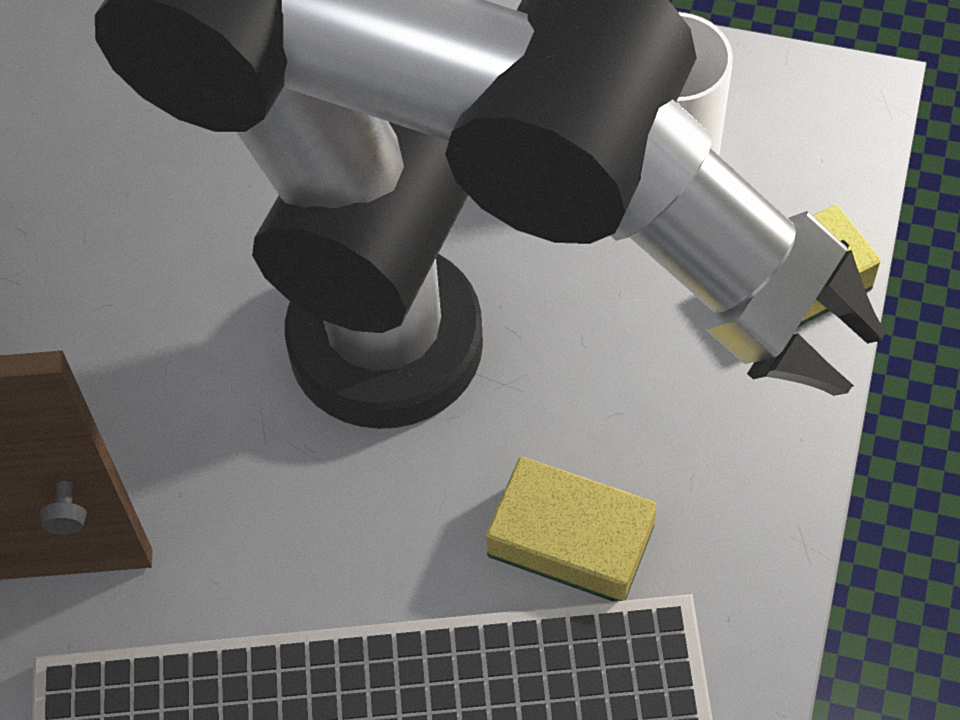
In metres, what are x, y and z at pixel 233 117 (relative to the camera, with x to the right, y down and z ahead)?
(-0.139, -0.137, 1.019)

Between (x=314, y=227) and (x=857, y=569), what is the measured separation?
1.310 m

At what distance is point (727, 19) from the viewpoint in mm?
2670

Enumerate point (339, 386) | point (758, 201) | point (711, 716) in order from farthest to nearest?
1. point (339, 386)
2. point (711, 716)
3. point (758, 201)

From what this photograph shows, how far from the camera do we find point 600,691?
1.157 metres

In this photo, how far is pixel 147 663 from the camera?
1.175m

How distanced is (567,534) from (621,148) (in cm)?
31.8

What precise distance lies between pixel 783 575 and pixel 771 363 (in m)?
0.220

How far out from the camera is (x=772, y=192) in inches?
53.83

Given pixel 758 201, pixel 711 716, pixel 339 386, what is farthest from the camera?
pixel 339 386

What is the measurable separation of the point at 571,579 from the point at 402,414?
167mm

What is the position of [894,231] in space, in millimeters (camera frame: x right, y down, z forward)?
(308, -96, 1347)

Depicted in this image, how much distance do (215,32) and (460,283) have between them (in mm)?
380

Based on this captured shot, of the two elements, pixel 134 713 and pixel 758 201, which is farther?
pixel 134 713

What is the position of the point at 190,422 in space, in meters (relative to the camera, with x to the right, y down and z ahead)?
(-0.205, 0.044, 1.283)

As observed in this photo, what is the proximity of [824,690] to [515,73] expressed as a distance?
1352 millimetres

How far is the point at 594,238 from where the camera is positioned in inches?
40.16

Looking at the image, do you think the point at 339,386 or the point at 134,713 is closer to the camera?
the point at 134,713

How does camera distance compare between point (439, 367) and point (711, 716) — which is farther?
point (439, 367)

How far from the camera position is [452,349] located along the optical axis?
126.6 centimetres

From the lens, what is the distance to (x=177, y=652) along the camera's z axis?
3.876 feet

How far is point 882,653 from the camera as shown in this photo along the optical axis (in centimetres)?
217.2

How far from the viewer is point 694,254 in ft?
3.350
